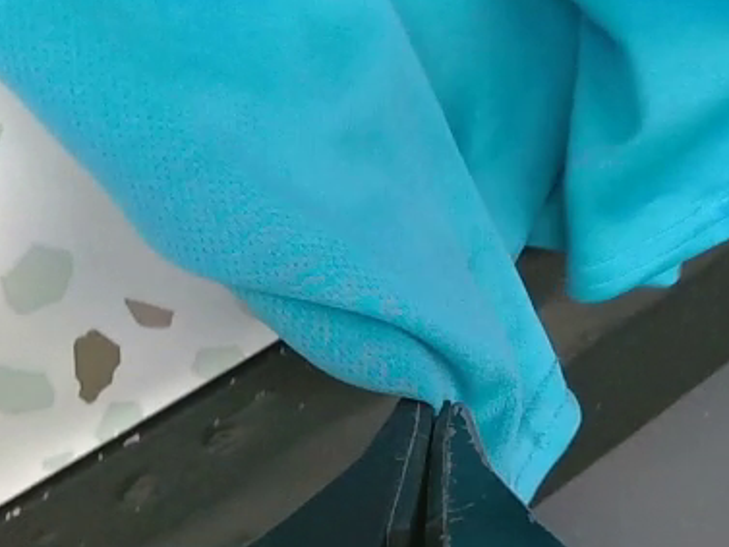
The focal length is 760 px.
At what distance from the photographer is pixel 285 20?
17.7 cm

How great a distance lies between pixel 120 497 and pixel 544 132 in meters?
0.170

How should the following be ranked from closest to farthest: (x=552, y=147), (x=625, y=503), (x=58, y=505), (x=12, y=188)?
1. (x=12, y=188)
2. (x=58, y=505)
3. (x=552, y=147)
4. (x=625, y=503)

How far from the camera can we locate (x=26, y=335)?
0.210 metres

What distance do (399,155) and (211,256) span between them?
54 millimetres

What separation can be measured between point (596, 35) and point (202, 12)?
0.383 feet

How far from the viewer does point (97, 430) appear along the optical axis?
22.3 cm

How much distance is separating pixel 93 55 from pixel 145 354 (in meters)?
0.089

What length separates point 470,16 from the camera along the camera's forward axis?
22.6 centimetres

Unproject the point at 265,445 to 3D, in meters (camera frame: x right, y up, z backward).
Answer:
(-0.030, -0.053, -0.239)

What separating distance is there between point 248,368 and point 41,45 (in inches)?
4.18

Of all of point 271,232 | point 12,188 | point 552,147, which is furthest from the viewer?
point 552,147

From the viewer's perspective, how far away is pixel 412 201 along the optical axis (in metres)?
0.186

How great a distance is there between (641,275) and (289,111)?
0.109 m

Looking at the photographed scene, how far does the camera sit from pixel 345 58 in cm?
18.2

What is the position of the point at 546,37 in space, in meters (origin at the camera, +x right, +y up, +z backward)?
(0.058, 0.075, -0.235)

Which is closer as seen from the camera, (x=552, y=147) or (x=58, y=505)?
(x=58, y=505)

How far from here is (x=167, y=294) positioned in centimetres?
22.0

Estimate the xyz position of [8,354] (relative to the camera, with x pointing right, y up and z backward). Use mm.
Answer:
(-91, -21, -210)

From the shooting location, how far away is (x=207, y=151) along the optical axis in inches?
6.49

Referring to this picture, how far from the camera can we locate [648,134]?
0.194 meters

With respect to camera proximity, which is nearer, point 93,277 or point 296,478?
point 93,277

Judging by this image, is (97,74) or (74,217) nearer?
(97,74)
